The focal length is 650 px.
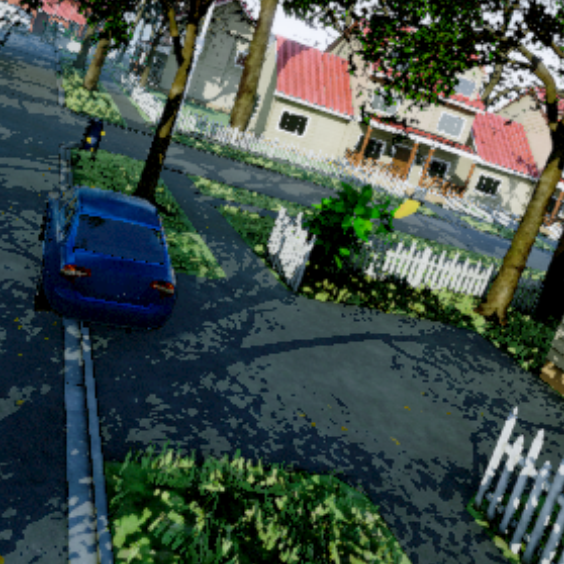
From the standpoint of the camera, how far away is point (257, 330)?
10.5 m

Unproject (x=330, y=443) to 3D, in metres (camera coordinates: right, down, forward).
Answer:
(0.54, 1.77, 8.11)

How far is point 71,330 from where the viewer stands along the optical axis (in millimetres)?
8649

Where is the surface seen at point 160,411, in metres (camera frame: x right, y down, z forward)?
(-1.36, 1.35, 7.57)

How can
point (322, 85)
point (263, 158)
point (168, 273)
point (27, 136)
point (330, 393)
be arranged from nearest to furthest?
point (168, 273) < point (330, 393) < point (27, 136) < point (263, 158) < point (322, 85)

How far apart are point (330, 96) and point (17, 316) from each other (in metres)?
33.0

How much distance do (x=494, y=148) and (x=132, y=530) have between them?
142 feet

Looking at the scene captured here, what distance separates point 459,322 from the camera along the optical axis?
14733 mm

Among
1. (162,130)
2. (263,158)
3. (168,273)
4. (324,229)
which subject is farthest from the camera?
(263,158)

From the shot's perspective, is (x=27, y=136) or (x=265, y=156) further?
(x=265, y=156)

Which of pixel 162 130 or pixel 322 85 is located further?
pixel 322 85

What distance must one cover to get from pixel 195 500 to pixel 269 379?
2.85 m

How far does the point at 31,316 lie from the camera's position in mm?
8559

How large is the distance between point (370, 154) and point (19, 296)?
109ft

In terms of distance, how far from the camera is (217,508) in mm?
6434

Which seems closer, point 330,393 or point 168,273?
point 168,273

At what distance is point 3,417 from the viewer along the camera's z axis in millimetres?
6517

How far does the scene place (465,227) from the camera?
34776 millimetres

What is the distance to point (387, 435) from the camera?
29.0ft

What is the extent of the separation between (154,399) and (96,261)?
71.9 inches

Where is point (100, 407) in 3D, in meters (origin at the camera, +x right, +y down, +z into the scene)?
(-1.97, 1.27, 7.28)

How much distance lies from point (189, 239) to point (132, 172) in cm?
548

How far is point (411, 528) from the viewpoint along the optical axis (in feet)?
23.5
